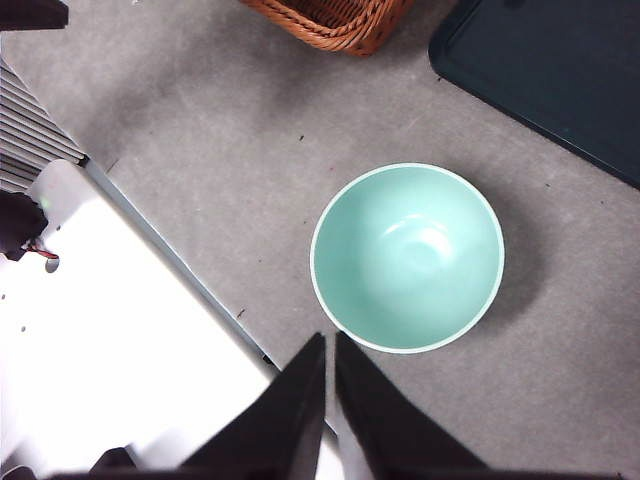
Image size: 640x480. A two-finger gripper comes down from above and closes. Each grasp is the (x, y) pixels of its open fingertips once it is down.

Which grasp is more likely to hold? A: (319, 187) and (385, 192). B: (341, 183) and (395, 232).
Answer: B

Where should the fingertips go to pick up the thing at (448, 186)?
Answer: [[434, 243], [491, 192]]

